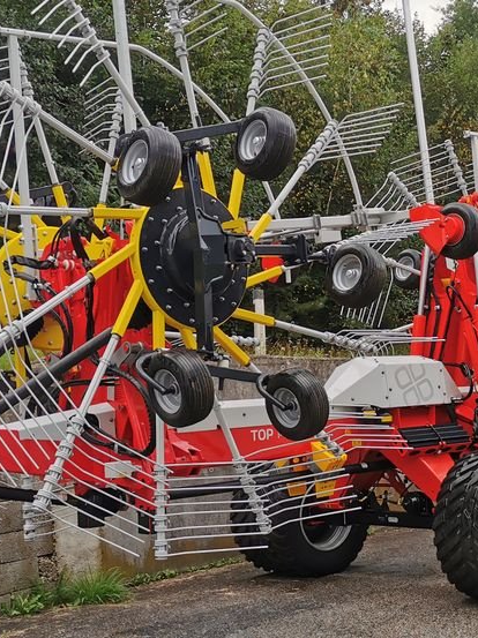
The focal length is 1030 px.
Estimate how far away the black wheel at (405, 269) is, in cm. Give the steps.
Edges: (407, 249), (407, 289)
Real span ≈ 32.5 cm
Span in pixels = 289 - 249 = 40 px
Distance = focal length × real span / span in pixels = 1030 × 32.5 / 40 = 836.9 cm
